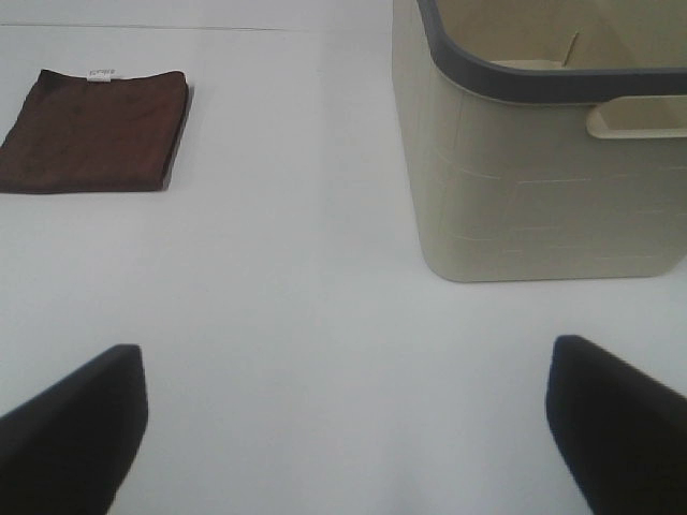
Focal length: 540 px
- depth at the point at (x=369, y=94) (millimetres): 620
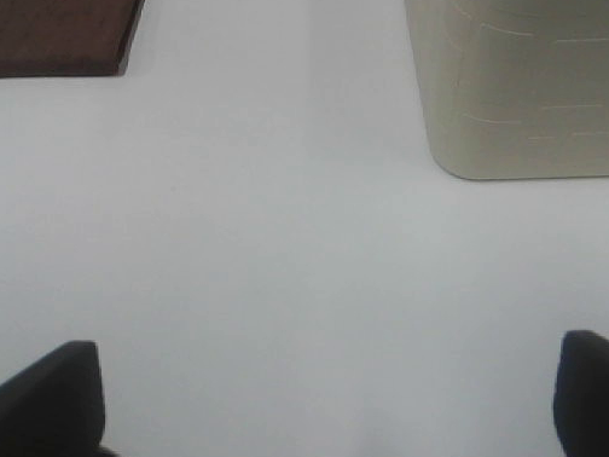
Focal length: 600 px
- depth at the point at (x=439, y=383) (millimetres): 349
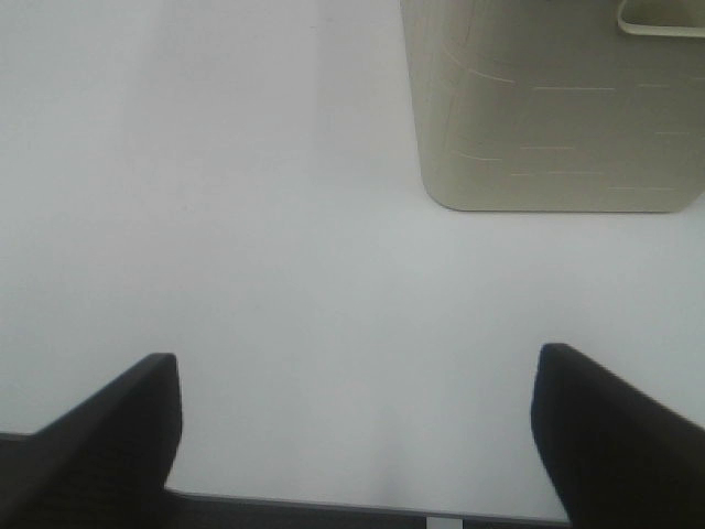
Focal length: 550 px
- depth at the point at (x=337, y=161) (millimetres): 461
